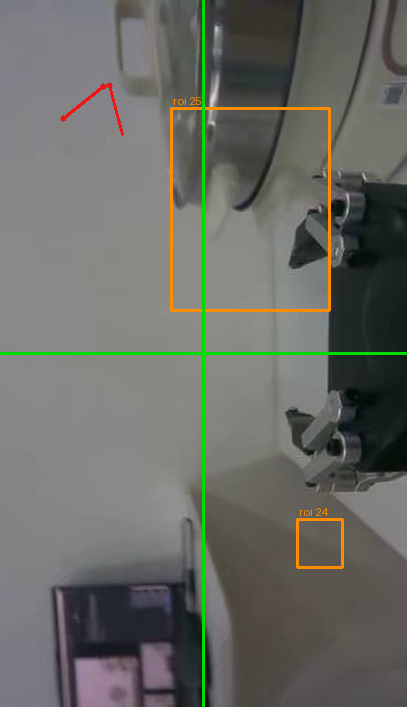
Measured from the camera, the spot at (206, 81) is 26.8 centimetres away.
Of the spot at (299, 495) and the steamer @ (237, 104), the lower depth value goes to the steamer @ (237, 104).
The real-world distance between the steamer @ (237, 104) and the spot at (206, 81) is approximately 2.8 centimetres.
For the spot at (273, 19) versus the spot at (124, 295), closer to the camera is the spot at (273, 19).
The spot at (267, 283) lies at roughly 76.2 centimetres from the camera.
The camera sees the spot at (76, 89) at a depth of 65.7 centimetres.
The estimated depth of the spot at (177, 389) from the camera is 75.4 centimetres.
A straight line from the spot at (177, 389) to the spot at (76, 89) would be 59.1 centimetres long.
